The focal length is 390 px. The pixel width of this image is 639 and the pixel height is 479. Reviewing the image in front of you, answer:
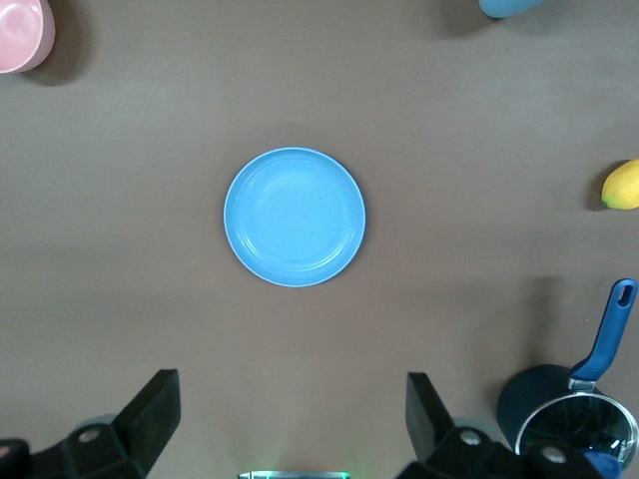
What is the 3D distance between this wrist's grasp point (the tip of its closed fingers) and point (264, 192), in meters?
0.418

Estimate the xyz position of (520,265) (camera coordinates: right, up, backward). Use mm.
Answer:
(299, -38, -579)

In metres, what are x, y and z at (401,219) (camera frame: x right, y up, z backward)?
(0.117, 0.032, -0.567)

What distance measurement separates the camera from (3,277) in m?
0.603

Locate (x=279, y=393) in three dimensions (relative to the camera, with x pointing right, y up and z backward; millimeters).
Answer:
(-71, -254, -640)

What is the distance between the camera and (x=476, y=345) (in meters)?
0.611

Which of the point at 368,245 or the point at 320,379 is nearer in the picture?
the point at 368,245

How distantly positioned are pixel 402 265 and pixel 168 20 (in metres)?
0.472

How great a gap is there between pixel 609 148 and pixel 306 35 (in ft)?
1.472

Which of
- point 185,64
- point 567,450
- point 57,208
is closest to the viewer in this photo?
point 567,450

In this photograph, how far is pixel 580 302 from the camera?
59.0 centimetres

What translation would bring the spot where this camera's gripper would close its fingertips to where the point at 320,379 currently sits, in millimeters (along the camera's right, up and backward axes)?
(9, -167, -467)

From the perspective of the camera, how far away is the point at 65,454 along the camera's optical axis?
99 millimetres

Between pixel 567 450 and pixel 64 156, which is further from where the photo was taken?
pixel 64 156

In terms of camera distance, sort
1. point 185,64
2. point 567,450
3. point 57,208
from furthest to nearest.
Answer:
point 57,208
point 185,64
point 567,450

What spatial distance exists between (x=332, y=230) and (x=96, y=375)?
0.467 m

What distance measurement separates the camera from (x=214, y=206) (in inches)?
22.36

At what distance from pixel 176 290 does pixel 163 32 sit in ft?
1.211

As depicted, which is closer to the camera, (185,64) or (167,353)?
(185,64)

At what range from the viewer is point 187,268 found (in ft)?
1.943

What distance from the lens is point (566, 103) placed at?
52.4 cm

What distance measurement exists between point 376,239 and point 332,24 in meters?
0.301

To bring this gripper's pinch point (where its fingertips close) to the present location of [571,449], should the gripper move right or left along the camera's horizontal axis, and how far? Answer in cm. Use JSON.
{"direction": "right", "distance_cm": 7.5}

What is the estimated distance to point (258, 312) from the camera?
0.606 meters

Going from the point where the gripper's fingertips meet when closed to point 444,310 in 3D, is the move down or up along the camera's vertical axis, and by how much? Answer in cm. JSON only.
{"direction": "down", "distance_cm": 4.9}

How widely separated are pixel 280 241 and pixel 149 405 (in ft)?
1.479

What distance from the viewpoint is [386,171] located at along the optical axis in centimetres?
55.1
